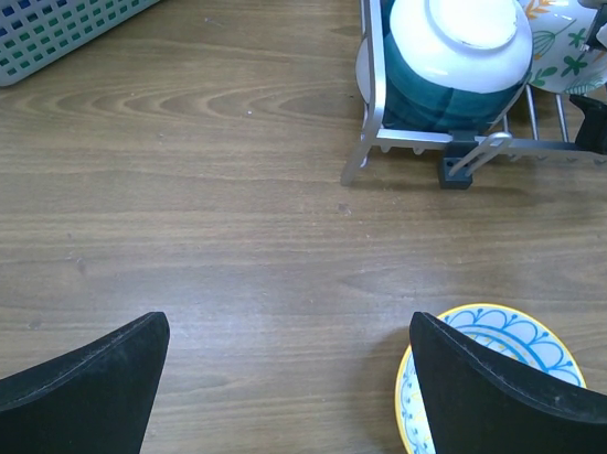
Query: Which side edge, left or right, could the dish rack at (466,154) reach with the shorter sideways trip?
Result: right
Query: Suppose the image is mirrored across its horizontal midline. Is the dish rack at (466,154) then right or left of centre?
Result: right
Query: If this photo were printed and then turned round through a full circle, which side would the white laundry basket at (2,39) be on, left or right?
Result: left
